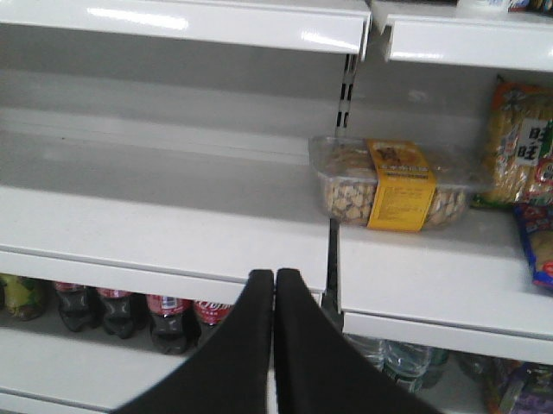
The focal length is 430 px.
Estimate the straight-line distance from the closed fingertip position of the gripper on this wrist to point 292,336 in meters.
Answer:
0.04

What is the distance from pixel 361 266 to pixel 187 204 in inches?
10.95

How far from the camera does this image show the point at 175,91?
0.76 m

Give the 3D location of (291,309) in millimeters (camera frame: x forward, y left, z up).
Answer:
(92, -3, -24)

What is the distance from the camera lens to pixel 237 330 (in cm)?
8.3

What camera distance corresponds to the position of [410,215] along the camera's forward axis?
576mm

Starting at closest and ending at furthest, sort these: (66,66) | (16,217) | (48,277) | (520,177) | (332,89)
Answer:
(48,277)
(16,217)
(520,177)
(332,89)
(66,66)

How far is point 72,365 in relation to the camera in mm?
735

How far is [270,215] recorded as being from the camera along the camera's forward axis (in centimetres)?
63.0

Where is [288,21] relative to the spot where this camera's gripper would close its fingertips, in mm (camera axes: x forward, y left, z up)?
(222, -8, 171)

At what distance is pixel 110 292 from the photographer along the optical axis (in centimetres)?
73.1

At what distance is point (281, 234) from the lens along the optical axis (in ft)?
1.93

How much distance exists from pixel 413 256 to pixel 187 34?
38.4 centimetres

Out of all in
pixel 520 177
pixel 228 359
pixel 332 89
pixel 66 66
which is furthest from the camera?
pixel 66 66

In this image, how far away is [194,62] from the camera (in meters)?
0.73

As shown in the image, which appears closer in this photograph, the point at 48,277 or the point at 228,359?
the point at 228,359

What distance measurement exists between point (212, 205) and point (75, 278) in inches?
8.26

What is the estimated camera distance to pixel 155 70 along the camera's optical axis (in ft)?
2.46

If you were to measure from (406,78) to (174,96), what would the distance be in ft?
1.32

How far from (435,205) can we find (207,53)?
0.44 m

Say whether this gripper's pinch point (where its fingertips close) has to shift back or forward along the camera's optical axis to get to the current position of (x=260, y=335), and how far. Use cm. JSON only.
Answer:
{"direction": "back", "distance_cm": 3.9}

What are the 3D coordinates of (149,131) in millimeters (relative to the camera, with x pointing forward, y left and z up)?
(811, 245, 125)

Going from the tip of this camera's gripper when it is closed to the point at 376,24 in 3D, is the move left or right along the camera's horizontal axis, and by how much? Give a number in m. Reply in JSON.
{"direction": "right", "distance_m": 0.082}

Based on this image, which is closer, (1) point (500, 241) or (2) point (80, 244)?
(2) point (80, 244)

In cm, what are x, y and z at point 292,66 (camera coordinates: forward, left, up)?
(70.9, -2.4, 21.8)

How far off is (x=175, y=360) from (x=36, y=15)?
576 millimetres

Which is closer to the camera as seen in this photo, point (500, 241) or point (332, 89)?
point (500, 241)
